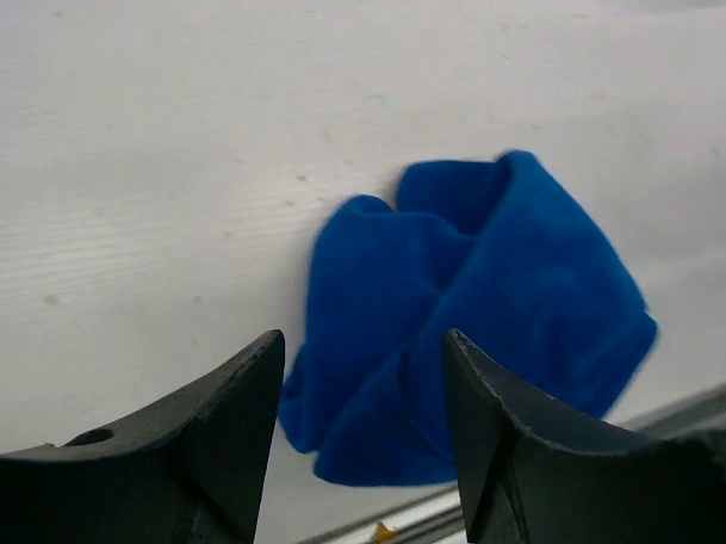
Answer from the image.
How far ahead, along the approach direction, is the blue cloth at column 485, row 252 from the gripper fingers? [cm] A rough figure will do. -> 5 cm
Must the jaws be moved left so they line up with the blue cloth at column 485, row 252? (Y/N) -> N
